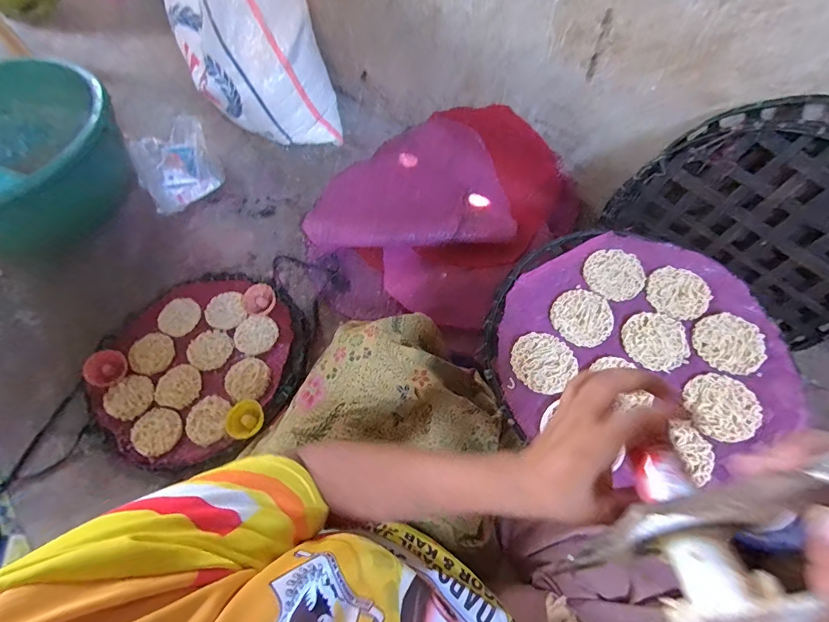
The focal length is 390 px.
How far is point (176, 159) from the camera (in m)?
0.859
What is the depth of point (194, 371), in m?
0.685
